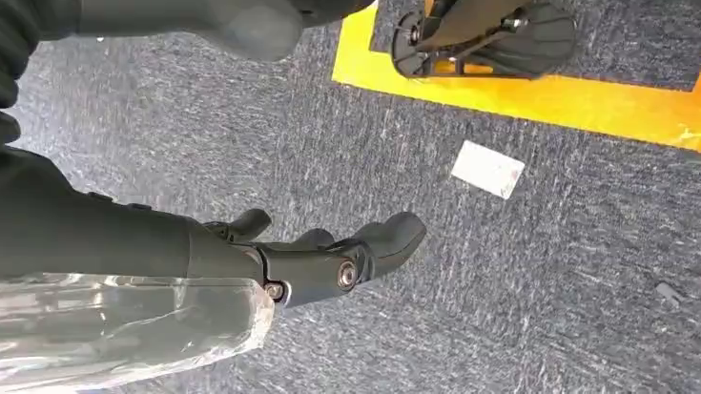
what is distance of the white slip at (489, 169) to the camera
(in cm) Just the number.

56.4

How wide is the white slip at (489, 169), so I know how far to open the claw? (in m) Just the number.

0.055

